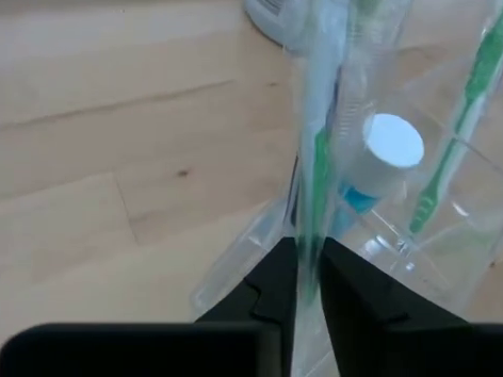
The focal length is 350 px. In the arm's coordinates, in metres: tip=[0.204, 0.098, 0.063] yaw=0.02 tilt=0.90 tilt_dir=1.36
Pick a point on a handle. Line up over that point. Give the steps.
Handle: pixel (309, 244)
Going straight down, the gripper lands at: (251, 299)
Error right in the image ≈ -0.002 m
Error up in the image ≈ -0.002 m
Image right, in the arm's axes = (cos(yaw), sin(yaw)) = (cos(0.02), sin(0.02)) = (1.000, 0.020)
Image up, in the arm's axes = (-sin(yaw), cos(yaw)) = (-0.020, 1.000)
Move = error right × image right + error up × image up = -0.002 × (1.000, 0.020) + (-0.002) × (-0.020, 1.000) = (-0.002, -0.002) m
New position = tip + move = (0.204, 0.098) + (-0.002, -0.002) = (0.202, 0.096) m
Length of the move = √((-0.002)² + (-0.002)²) = 0.003 m
Lined up before moving (within 0.02 m)? 0.003 < 0.02, so yes
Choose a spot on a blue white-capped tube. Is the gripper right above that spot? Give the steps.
Blue white-capped tube: pixel (387, 153)
Going straight down, the gripper lands at: (251, 299)
Error right in the image ≈ 0.023 m
Error up in the image ≈ 0.027 m
Image right, in the arm's axes = (cos(yaw), sin(yaw)) = (cos(0.02), sin(0.02)) = (1.000, 0.020)
Image up, in the arm's axes = (-sin(yaw), cos(yaw)) = (-0.020, 1.000)
Move = error right × image right + error up × image up = 0.023 × (1.000, 0.020) + 0.027 × (-0.020, 1.000) = (0.022, 0.027) m
New position = tip + move = (0.204, 0.098) + (0.022, 0.027) = (0.226, 0.125) m
Length of the move = √(0.022² + 0.027²) = 0.035 m
Lined up (within 0.02 m)? 0.035 ≥ 0.02, so no
